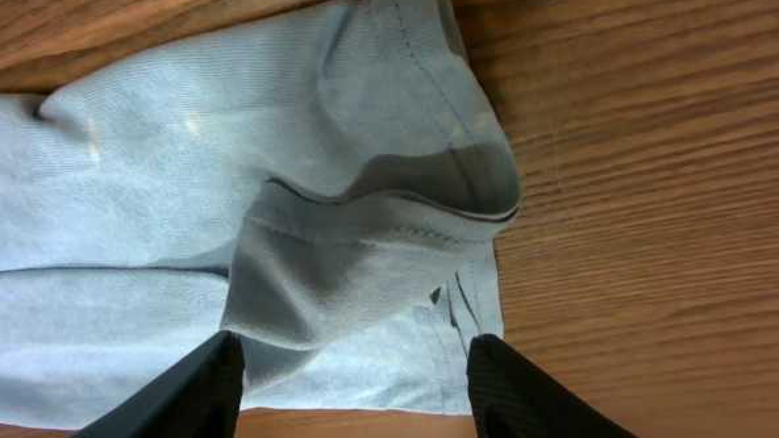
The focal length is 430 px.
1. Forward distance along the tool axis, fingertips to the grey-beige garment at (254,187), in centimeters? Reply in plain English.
Measured along the approach axis, the fingertips are short of the grey-beige garment at (254,187) by 6.8 centimeters.
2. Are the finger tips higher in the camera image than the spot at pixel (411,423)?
Yes.
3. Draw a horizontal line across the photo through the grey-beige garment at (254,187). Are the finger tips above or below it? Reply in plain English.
In the photo, the finger tips are below the grey-beige garment at (254,187).
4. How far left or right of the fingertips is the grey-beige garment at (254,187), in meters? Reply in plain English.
The arm's lateral step to align the jaws with the grey-beige garment at (254,187) is 0.036 meters left.
